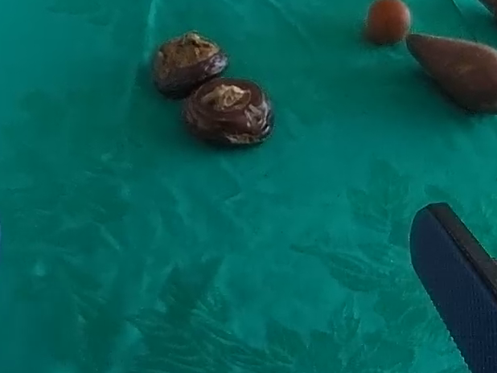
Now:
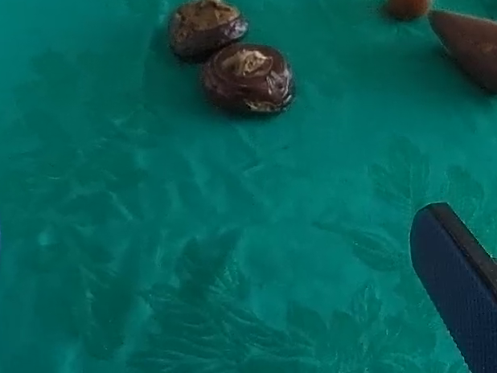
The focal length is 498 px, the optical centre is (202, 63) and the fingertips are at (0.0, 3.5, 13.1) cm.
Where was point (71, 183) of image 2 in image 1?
[61, 216]
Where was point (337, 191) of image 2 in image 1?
[316, 215]
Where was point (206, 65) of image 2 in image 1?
[187, 100]
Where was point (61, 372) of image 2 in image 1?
out of view
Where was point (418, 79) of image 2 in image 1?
[397, 102]
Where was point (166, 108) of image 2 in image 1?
[150, 142]
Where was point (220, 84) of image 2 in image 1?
[201, 119]
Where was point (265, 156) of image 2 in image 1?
[245, 184]
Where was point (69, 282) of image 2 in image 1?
[61, 309]
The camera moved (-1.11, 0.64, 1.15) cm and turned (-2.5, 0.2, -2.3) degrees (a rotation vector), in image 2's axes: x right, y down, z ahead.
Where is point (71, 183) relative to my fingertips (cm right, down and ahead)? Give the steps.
Match in image 1: (61, 216)
Lens distortion: too large to triangulate
Depth ≈ 20.3 cm
Right of the camera ≈ -5.6 cm
Down from the camera ≈ 5.1 cm
From the fingertips = (right, down, depth) - fingertips = (-5.6, 5.1, 20.3) - (0.0, 3.5, 13.1) = (-5.6, 1.6, 7.2) cm
Would closing now pinch that exact spot? no
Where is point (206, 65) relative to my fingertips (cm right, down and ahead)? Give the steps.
Match in image 1: (187, 100)
Lens distortion: small
Corrected for the turn = (187, 100) rotated by (2.5, -0.2, 2.3) degrees = (184, 78)
Disparity in x = 184 - 206 = -22 px
Pixels from centre = 184 - 202 = -18 px
Depth = (focal length · move right - pixels from centre · move ahead) / disparity = (498 · (-1.11) - (-18) · 1.15) / (-22) = (-552.78 - (-20.7)) / (-22) = -532.08 / (-22) = 24.2 cm
Right of the camera = (x - centre x) · depth / focal length = (206 - 202) · 24.2 / 498 = 0.2 cm
Down from the camera = (y - centre y) · depth / focal length = (65 - 63) · 24.2 / 498 = 0.1 cm
From the fingertips = (right, down, depth) - fingertips = (0.2, 0.1, 24.2) - (0.0, 3.5, 13.1) = (0.2, -3.4, 11.1) cm
Would closing now pinch that exact spot? no
